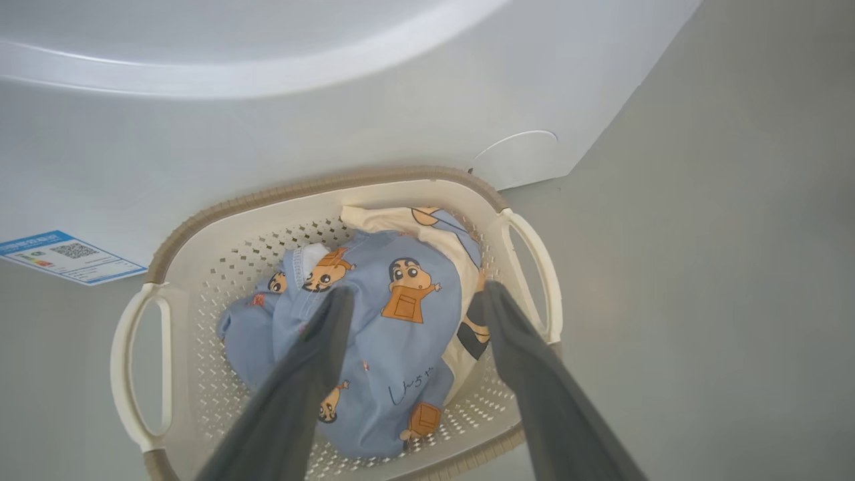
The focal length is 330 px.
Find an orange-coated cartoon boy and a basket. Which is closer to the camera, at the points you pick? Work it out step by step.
Orange-coated cartoon boy: pixel (411, 286), depth ≈ 24.9 cm
Basket: pixel (218, 254), depth ≈ 28.3 cm
Compare the depths: 24.9 < 28.3
Answer: orange-coated cartoon boy
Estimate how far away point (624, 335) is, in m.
0.37
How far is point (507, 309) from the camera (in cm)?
9.0
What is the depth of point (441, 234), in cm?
28.2
